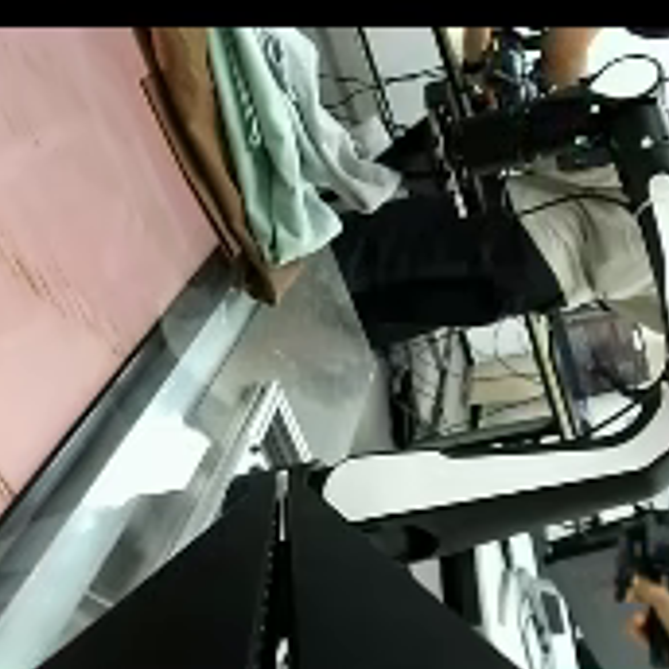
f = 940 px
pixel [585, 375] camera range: 2.919 metres
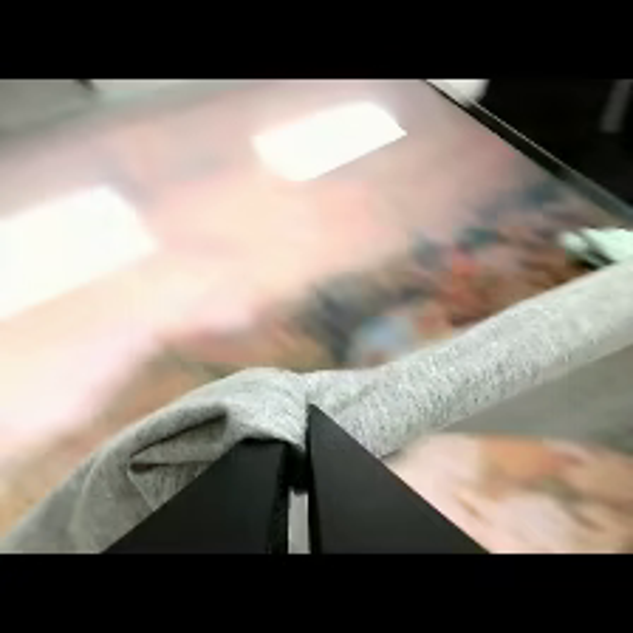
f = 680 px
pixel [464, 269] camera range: 0.980 metres
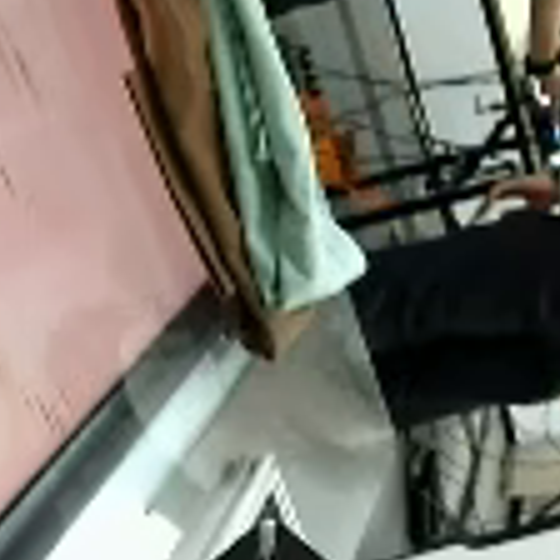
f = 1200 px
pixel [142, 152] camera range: 0.823 metres
